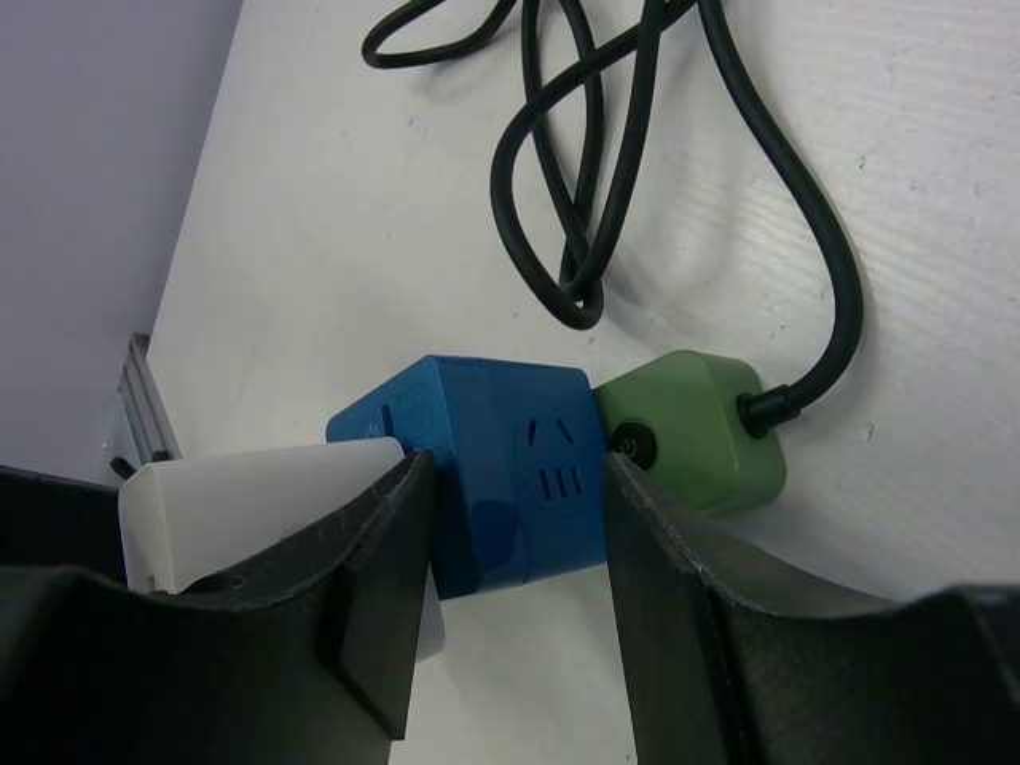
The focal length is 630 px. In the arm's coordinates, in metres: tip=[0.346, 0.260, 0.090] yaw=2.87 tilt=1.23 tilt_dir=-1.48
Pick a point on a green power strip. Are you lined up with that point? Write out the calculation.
Green power strip: at (671, 418)
Where the gripper would land if lowered vertically: (692, 481)
Offset right in the picture ≈ 0.011 m, ignoring height (the point only appears left of the landing spot because of the viewpoint)
Offset up in the picture ≈ 0.017 m
Picture right, in the arm's axes = (cos(yaw), sin(yaw)) = (cos(2.87), sin(2.87)) = (-0.963, 0.268)
Picture up, in the arm's axes = (-sin(yaw), cos(yaw)) = (-0.268, -0.963)
Move = offset right × picture right + offset up × picture up = 0.011 × (-0.963, 0.268) + 0.017 × (-0.268, -0.963) = (-0.015, -0.013) m
New position = tip + move = (0.346, 0.260) + (-0.015, -0.013) = (0.331, 0.247) m
Distance to move = √((-0.015)² + (-0.013)²) = 0.01985 m
Lined up (within 0.02 m)? 0.01985 < 0.02, so yes
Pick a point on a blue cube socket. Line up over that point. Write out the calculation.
Blue cube socket: at (512, 431)
Where the gripper would land if lowered vertically: (692, 481)
Offset right in the picture ≈ -0.009 m
Offset up in the picture ≈ 0.010 m
Picture right, in the arm's axes = (cos(yaw), sin(yaw)) = (cos(2.87), sin(2.87)) = (-0.963, 0.268)
Picture up, in the arm's axes = (-sin(yaw), cos(yaw)) = (-0.268, -0.963)
Move = offset right × picture right + offset up × picture up = -0.009 × (-0.963, 0.268) + 0.010 × (-0.268, -0.963) = (0.006, -0.012) m
New position = tip + move = (0.346, 0.260) + (0.006, -0.012) = (0.352, 0.248) m
Distance to move = √(0.006² + (-0.012)²) = 0.013 m
Lined up to begin with (within 0.02 m)? 0.013 < 0.02, so yes
